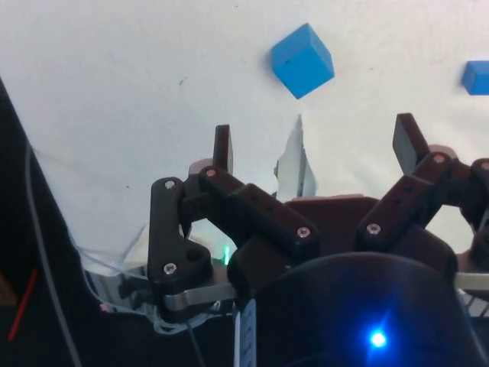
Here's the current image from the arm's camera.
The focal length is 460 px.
Because of the blue cube seen at (x=476, y=74), which side of the frame is the risky lane, right or left? -> Right
Explaining to a person looking back at the camera: is the blue cube seen at (x=476, y=74) on their right or left relative to the large blue block seen at (x=301, y=57)? -> Left
